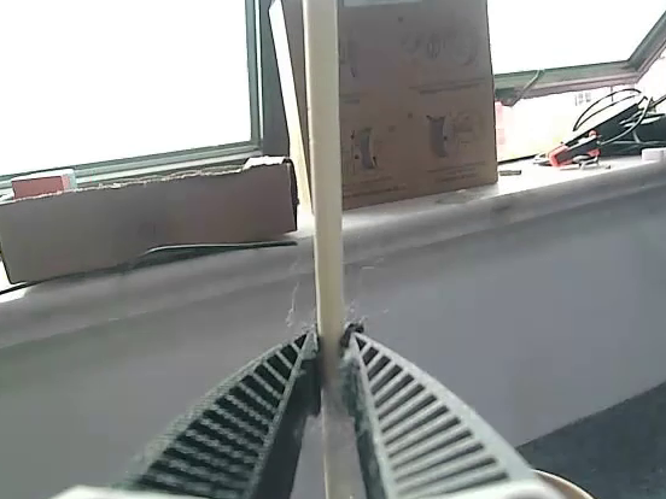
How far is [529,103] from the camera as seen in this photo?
1.13 m

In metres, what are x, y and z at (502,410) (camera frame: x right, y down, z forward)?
(0.166, 0.158, 0.532)

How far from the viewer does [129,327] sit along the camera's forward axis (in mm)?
374

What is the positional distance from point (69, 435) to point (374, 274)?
9.85 inches

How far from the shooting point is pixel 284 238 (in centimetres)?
38.4

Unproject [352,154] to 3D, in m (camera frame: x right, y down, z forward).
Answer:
(0.017, -0.082, 0.474)

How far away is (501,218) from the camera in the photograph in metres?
0.46

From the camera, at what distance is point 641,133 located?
55.8 cm

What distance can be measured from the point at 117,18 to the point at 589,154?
1.802 ft

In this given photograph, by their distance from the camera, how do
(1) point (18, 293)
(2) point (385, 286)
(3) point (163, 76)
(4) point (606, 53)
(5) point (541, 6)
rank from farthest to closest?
(4) point (606, 53) → (5) point (541, 6) → (3) point (163, 76) → (2) point (385, 286) → (1) point (18, 293)

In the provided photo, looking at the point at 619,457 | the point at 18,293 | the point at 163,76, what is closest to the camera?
the point at 18,293

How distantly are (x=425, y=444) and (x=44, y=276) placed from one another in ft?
1.02

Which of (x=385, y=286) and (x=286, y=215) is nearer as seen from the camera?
(x=286, y=215)

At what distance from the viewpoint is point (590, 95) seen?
1184 mm

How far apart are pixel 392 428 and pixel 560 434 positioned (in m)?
0.54

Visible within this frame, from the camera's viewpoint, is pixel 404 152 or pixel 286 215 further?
pixel 404 152

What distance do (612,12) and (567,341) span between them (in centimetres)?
84.1

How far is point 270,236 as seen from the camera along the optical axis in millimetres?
379

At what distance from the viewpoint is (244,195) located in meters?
0.36

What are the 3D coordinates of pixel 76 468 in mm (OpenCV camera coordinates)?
(-177, 152, 378)

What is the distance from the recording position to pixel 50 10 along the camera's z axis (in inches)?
24.46

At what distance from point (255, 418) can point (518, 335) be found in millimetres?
468
